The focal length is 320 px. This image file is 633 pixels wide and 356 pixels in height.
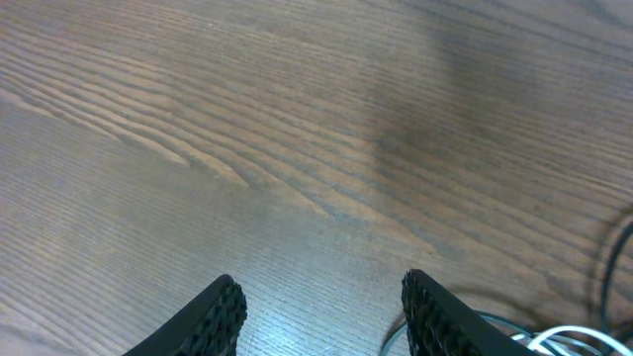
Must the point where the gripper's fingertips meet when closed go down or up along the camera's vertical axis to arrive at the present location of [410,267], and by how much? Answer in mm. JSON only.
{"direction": "down", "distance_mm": 34}

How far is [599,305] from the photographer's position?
223mm

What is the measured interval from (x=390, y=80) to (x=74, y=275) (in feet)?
1.071

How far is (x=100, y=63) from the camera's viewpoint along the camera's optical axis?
0.319 m

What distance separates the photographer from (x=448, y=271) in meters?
0.241

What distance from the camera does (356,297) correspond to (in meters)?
0.247

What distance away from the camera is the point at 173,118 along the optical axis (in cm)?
29.7

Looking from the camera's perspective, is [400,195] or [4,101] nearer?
[400,195]

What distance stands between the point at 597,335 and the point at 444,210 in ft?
0.423

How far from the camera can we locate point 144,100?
30.4 cm

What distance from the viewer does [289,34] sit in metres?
0.295

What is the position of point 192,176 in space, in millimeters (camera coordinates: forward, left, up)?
(284, 112, 2)

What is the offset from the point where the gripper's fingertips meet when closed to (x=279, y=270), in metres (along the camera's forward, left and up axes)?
(0.164, 0.031, -0.040)

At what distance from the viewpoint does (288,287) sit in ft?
0.839

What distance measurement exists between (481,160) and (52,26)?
17.44 inches

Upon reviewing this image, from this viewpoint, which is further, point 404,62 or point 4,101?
point 4,101

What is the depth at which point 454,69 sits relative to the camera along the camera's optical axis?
26.7 centimetres

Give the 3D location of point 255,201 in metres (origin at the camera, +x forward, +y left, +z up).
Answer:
(0.272, 0.053, -0.019)

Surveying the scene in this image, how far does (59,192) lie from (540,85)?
17.07 inches

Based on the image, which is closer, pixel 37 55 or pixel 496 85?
pixel 496 85

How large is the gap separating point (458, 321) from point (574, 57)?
0.289 m

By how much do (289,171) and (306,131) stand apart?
0.124 feet

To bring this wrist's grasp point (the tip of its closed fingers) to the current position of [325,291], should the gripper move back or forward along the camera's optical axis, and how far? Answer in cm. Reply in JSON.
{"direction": "forward", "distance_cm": 15.6}

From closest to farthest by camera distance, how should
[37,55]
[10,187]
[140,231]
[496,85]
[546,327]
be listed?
[546,327]
[496,85]
[140,231]
[10,187]
[37,55]

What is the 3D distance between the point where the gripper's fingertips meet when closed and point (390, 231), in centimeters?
16.7

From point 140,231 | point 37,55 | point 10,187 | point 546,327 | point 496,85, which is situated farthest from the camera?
point 37,55

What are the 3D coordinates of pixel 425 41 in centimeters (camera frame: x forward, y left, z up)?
(27.5, -9.2, 11.9)
